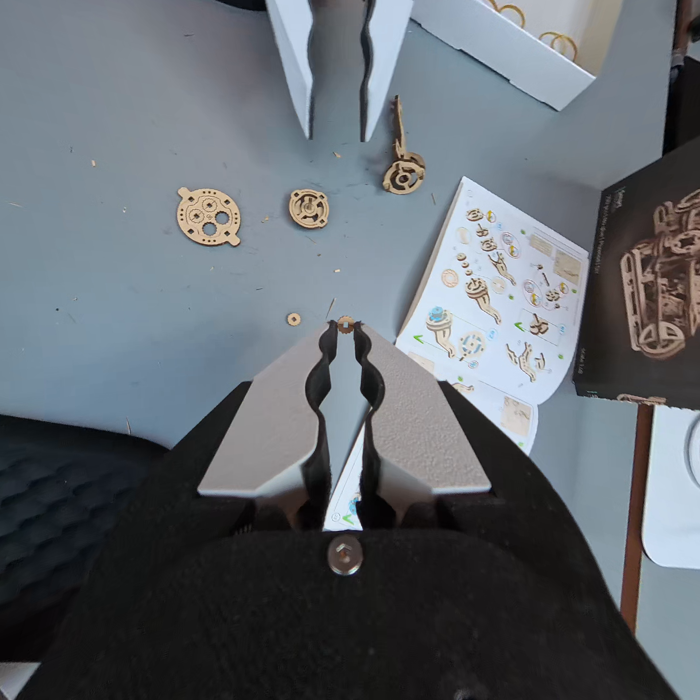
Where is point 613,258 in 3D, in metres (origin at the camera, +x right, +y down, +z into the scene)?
(0.228, -0.079, 0.255)

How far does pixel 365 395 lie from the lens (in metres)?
0.112

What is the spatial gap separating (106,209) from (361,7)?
25.6 cm

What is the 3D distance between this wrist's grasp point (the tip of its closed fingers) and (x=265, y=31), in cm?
24.6

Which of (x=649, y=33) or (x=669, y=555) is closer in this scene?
(x=669, y=555)

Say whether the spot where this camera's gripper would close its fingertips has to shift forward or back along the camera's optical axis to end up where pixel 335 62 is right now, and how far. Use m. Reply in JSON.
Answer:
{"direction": "forward", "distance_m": 0.080}

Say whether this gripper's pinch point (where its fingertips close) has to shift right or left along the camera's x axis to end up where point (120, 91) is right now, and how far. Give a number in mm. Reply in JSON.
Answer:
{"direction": "left", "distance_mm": 155}

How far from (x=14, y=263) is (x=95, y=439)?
12.2cm

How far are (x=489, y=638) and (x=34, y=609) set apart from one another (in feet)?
0.832

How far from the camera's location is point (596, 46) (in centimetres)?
25.9

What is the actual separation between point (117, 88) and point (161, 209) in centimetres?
8.6

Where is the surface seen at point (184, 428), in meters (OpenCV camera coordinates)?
(-0.113, 0.054, 0.200)

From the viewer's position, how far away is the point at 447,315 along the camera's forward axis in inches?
8.93

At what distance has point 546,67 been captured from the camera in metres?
0.246

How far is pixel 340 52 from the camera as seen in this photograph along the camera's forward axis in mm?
234

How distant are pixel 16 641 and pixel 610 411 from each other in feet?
1.483

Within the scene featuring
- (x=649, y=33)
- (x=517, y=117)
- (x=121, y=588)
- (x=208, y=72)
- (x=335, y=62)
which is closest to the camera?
(x=121, y=588)

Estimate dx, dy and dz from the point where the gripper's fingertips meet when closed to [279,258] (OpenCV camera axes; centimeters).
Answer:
(-5.1, -5.5, 6.5)

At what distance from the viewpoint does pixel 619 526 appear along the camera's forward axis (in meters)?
0.270

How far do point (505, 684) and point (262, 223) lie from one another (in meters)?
0.241

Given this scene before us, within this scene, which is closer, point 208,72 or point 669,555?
point 208,72

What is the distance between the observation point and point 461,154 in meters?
0.253

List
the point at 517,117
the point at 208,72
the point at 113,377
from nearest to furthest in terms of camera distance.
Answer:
the point at 113,377
the point at 208,72
the point at 517,117

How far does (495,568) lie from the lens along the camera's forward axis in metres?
0.048

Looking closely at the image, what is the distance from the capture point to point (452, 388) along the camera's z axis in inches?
3.63

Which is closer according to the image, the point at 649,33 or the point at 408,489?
the point at 408,489

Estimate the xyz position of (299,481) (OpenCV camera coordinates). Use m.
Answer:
(-0.012, 0.031, 0.069)
